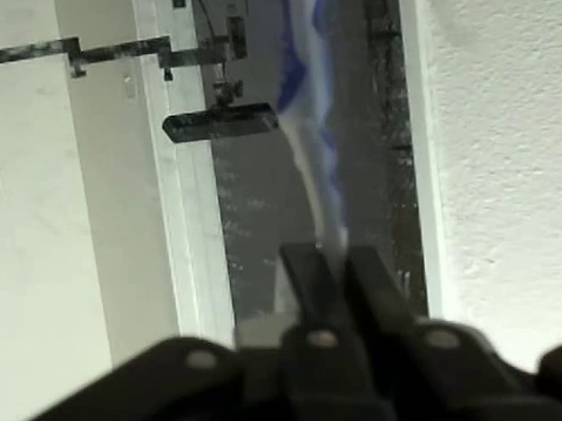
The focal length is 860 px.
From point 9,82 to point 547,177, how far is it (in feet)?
6.227

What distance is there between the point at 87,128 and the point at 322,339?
2538 mm

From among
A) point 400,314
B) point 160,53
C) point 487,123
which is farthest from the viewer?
point 160,53

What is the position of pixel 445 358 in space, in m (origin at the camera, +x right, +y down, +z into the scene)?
(0.023, 0.021, 0.126)

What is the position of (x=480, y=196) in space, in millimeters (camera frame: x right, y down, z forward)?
(243, -18, 1098)

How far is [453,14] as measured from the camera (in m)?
1.076

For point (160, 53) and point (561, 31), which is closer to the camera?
point (561, 31)

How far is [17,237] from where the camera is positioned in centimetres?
254.6

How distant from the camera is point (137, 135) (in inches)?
92.03

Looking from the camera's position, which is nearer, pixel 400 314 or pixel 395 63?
pixel 400 314

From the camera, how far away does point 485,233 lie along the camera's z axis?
110.6cm

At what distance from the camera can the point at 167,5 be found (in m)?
2.151

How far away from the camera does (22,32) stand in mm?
2252

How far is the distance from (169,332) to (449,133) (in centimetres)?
146.5

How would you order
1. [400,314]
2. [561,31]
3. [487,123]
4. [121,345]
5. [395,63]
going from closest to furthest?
[400,314] → [561,31] → [487,123] → [395,63] → [121,345]

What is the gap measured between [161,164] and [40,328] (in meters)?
0.705

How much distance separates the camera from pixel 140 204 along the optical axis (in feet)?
7.913

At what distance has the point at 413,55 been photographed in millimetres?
1152

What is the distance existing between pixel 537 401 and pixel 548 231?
3.102 feet

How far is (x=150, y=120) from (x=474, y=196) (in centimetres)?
131.1

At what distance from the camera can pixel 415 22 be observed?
3.722 feet

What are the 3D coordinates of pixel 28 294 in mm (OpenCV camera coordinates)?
(-771, 259, 2564)
